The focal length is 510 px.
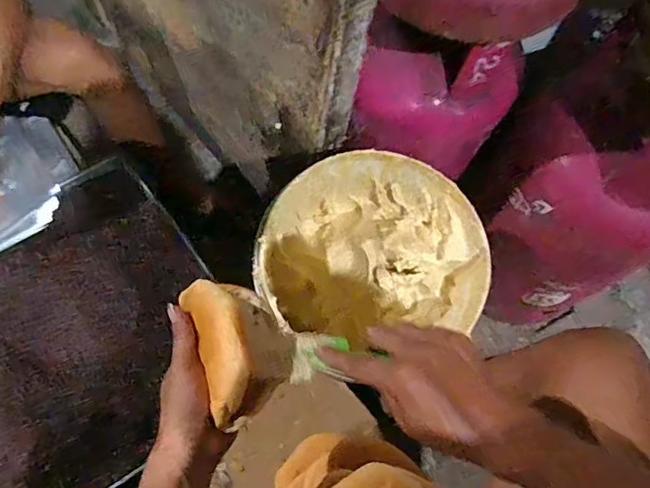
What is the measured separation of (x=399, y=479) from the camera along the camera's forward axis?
0.472 m

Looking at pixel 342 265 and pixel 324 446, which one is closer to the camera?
pixel 324 446

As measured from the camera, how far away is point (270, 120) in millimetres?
829

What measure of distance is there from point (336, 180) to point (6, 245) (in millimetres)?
509

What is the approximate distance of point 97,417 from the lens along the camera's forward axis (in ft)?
2.100

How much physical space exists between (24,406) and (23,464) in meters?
0.072

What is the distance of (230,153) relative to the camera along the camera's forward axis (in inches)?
42.11

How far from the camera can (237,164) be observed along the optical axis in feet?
3.466

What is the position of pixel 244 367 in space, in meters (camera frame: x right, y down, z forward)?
(-0.064, 0.098, 0.391)

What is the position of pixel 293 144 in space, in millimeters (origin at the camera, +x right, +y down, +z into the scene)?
(-52, -157, 822)

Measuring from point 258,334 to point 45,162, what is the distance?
0.560 m

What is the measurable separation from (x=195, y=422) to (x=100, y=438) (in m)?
0.322

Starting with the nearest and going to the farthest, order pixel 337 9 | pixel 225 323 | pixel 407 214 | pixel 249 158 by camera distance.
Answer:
pixel 225 323
pixel 337 9
pixel 407 214
pixel 249 158

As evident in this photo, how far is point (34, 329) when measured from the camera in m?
0.654

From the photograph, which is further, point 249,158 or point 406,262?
point 249,158

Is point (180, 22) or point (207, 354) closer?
point (207, 354)

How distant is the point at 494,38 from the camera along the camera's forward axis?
2.297 feet

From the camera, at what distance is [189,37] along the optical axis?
2.968ft

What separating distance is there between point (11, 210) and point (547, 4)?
0.786m

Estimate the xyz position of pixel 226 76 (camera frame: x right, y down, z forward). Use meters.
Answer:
(-0.166, -0.277, 0.859)

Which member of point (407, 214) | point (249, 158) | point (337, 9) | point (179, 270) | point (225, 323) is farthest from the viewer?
point (249, 158)

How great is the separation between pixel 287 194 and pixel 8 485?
1.710 ft

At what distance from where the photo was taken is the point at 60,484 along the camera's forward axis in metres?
0.600
